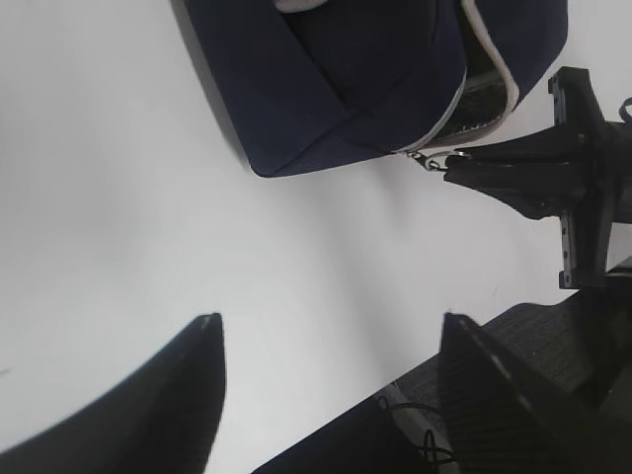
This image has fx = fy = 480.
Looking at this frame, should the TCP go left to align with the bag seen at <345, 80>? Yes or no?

no

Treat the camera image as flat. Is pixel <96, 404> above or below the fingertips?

below

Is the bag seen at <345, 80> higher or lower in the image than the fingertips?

higher

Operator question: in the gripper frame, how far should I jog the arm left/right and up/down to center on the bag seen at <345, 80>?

right 0.013 m, then up 0.047 m

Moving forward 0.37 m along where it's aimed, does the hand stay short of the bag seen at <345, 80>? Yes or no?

no

